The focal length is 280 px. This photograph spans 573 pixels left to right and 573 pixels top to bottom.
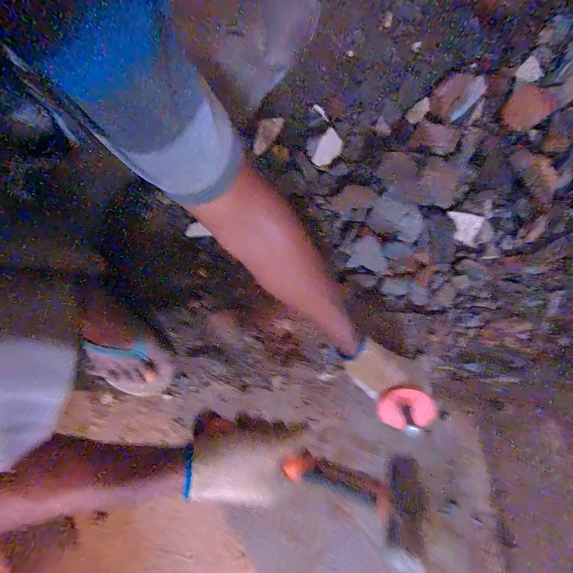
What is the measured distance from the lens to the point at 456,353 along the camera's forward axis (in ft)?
1.743

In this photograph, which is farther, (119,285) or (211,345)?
(211,345)

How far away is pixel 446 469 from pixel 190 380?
0.468m

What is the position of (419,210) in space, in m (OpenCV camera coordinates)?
(0.247, -0.142, 0.524)

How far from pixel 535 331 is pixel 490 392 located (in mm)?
152

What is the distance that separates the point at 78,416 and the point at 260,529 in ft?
1.196

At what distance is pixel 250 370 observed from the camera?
537 mm

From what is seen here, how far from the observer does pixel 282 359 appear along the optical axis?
542mm

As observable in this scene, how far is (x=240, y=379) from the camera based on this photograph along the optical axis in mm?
533

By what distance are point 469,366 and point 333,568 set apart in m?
0.410

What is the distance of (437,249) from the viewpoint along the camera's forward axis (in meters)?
0.532

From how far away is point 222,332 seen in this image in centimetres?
54.8

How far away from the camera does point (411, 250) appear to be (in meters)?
0.542

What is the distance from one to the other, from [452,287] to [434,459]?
305mm

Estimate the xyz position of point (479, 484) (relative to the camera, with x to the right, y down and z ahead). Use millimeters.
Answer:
(319, 328, 464)

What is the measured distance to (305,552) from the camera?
457 mm

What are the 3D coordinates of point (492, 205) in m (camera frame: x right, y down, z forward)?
(0.422, -0.166, 0.576)

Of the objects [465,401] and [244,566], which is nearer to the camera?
[244,566]

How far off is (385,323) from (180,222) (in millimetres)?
432

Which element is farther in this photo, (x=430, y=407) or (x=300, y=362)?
(x=300, y=362)

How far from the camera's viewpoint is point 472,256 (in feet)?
1.734
